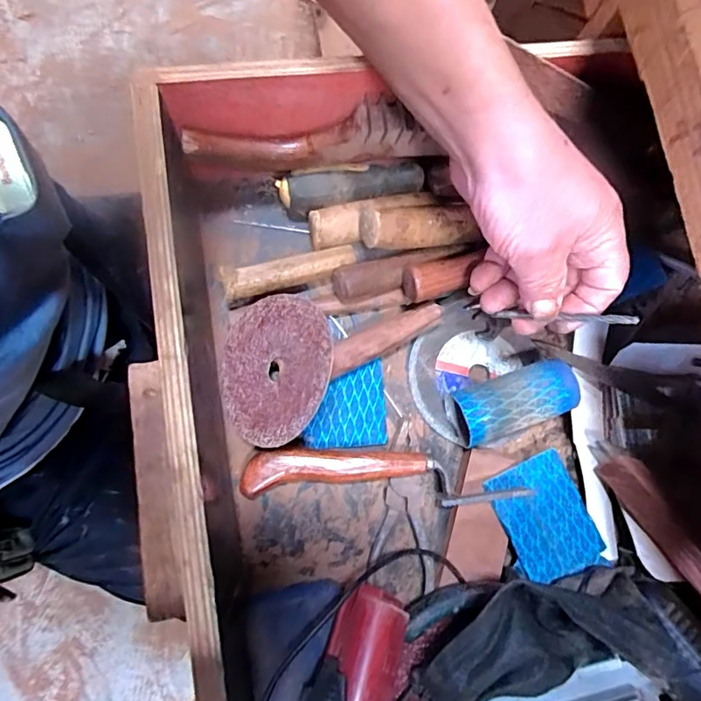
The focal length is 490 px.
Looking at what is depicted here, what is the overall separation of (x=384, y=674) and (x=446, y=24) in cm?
32.1

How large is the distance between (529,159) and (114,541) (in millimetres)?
486

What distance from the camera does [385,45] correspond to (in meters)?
0.24

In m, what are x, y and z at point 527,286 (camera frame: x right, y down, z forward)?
(0.103, -0.037, 0.284)

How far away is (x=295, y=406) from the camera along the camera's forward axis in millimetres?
294

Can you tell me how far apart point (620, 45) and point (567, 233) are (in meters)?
0.14

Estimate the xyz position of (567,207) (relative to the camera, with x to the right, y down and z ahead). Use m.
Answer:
(0.110, -0.072, 0.248)

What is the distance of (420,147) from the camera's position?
12.92 inches

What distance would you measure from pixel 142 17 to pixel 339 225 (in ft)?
2.89

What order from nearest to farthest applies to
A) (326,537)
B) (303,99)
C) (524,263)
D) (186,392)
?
(186,392) → (524,263) → (303,99) → (326,537)

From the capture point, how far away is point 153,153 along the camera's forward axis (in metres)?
0.25

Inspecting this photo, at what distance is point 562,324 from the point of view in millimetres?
298

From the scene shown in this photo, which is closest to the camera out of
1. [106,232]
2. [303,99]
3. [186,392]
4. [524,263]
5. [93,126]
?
[186,392]

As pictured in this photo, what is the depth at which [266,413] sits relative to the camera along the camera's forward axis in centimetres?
31.1

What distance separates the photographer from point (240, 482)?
31.8 centimetres

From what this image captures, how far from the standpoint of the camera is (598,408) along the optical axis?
1.196 feet

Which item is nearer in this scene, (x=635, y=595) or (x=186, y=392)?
(x=186, y=392)

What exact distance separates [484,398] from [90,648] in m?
0.78

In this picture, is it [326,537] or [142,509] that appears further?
[326,537]

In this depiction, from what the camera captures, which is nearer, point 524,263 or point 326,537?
point 524,263

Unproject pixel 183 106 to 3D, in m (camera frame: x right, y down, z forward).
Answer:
(-0.095, -0.140, 0.281)

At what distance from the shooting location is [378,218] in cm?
32.0

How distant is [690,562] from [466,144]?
293mm
